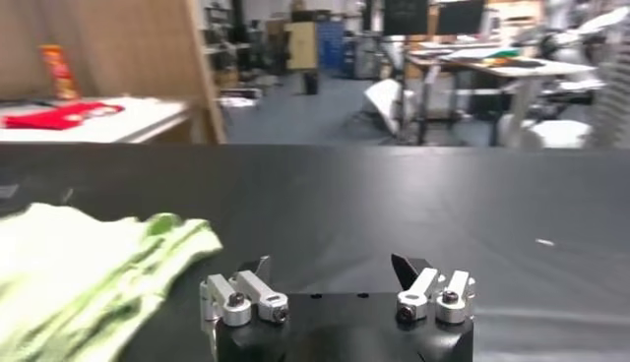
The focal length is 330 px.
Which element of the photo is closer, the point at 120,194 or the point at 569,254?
the point at 569,254

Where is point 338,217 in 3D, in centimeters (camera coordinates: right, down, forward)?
(2.7, 4.0, 41.3)

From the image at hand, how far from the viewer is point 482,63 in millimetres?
1508

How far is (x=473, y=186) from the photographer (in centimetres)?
46.3

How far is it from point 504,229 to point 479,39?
3.594m

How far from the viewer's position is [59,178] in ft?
1.877

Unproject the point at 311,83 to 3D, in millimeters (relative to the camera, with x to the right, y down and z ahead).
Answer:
(-85, -1608, 5055)

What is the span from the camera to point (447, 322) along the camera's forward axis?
14.4cm

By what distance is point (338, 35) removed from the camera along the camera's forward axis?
6.914 meters

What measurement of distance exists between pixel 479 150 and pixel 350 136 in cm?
263.3

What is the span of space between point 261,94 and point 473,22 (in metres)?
3.182

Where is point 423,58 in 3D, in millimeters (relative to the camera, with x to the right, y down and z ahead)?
(734, -877, 2217)

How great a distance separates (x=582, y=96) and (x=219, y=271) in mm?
1492

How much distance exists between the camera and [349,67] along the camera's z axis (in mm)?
6284

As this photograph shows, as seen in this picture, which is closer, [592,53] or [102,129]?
[102,129]

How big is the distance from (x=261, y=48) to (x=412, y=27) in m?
4.903

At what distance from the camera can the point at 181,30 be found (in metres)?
1.396

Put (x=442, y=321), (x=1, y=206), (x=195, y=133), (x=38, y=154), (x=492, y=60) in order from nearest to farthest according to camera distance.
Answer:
(x=442, y=321) < (x=1, y=206) < (x=38, y=154) < (x=195, y=133) < (x=492, y=60)

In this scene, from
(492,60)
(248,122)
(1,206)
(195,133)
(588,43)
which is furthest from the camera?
(248,122)

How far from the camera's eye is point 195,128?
1.292m

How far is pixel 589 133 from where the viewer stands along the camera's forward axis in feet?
3.916

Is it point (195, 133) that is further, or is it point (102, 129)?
point (195, 133)

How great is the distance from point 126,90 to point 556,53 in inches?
97.37
